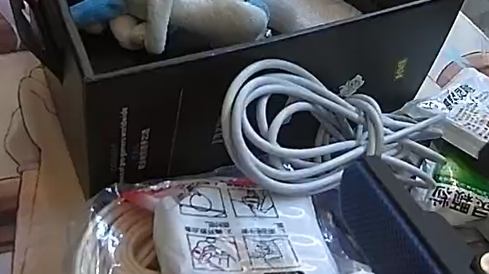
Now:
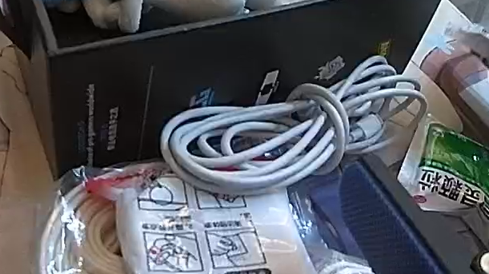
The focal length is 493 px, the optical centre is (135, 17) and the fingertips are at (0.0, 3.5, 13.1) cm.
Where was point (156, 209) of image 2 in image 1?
[197, 214]
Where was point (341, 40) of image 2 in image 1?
[360, 59]
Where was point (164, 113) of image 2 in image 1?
[193, 133]
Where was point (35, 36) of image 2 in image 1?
[70, 61]
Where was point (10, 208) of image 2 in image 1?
[43, 225]
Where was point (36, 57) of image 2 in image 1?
[69, 81]
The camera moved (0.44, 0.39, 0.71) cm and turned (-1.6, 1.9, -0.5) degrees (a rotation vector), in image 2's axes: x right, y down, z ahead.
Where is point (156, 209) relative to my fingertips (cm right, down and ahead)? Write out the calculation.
Same point in image 1: (197, 214)
Lens distortion: too large to triangulate
Estimated depth ≈ 12.4 cm
Right of the camera ≈ 0.6 cm
Down from the camera ≈ 5.1 cm
From the fingertips = (right, down, depth) - fingertips = (0.6, 5.1, 12.4) - (0.0, 3.5, 13.1) = (0.6, 1.6, -0.7) cm
Between the fingers? maybe
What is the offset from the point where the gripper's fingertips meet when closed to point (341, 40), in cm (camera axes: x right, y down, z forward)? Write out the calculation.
Same point in image 1: (360, 59)
Lens distortion: too large to triangulate
Estimated depth ≈ 17.6 cm
Right of the camera ≈ 7.9 cm
Down from the camera ≈ 0.9 cm
From the fingertips = (right, down, depth) - fingertips = (7.9, 0.9, 17.6) - (0.0, 3.5, 13.1) = (7.9, -2.6, 4.5) cm
Between the fingers? no
